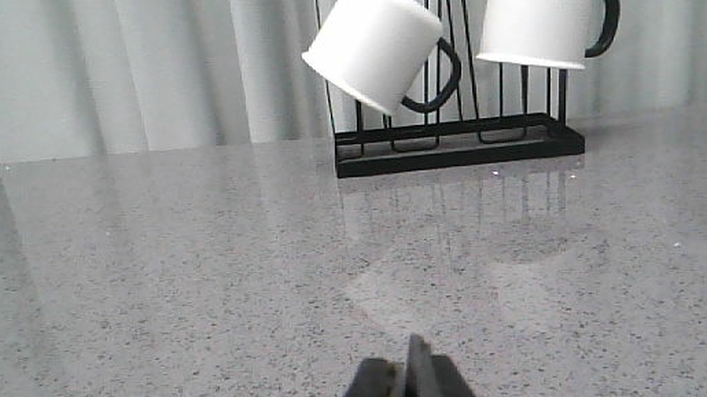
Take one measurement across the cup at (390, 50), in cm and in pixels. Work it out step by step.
True span ≈ 8.7 cm
Edges: (358, 99), (421, 5)
Apparent span = √((421 - 358)² + (99 - 5)²) = 113 px
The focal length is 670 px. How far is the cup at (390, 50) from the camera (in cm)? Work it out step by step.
Distance = focal length · true span / apparent span = 670 · 8.7 / 113 = 51.6 cm
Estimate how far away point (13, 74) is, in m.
0.73
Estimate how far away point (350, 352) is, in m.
0.32
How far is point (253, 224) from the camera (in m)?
0.51
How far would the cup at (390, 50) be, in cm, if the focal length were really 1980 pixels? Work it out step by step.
Distance = focal length · true span / apparent span = 1980 · 8.7 / 113 = 152.4 cm
